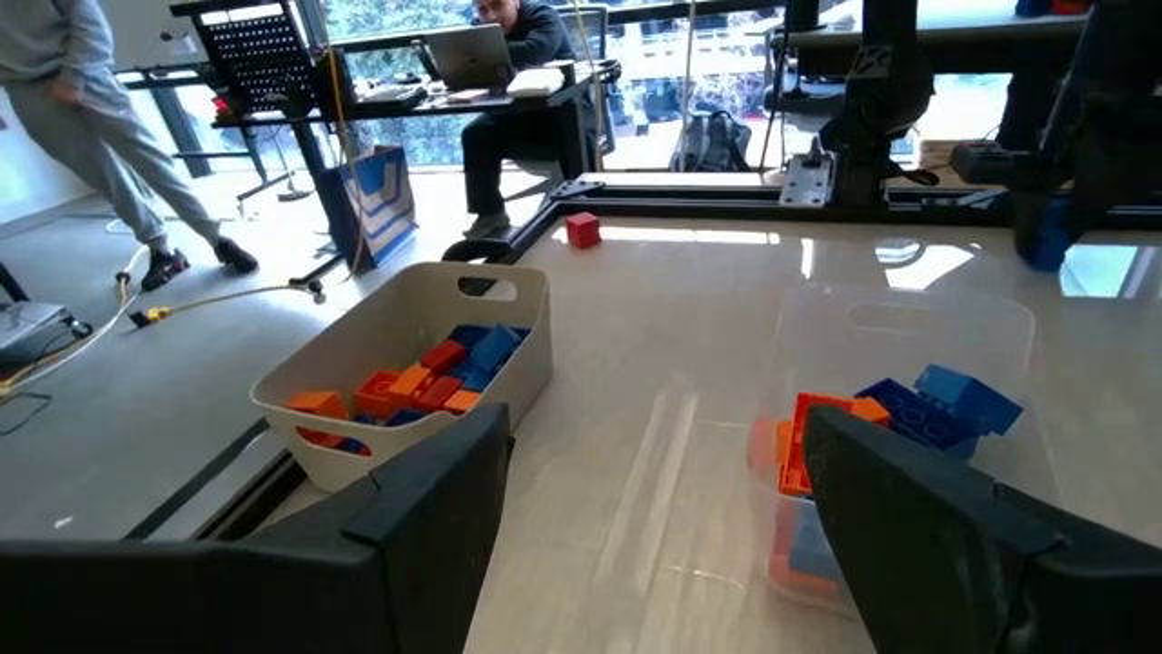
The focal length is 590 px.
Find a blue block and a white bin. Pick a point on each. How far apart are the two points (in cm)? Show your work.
Blue block: at (950, 389), depth ≈ 33.9 cm
White bin: at (409, 315), depth ≈ 50.3 cm
Offset in the image plane ≈ 36.6 cm
Depth offset = 50.3 - 33.9 = 16.4 cm
Total distance = sqrt(offset in the image plane^2 + depth offset^2) = sqrt(36.6^2 + 16.4^2) = 40.1 cm
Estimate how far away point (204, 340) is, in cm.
247.2
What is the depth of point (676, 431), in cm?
41.2
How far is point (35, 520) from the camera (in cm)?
167.4
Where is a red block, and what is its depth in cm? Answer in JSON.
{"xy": [583, 226], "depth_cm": 67.5}
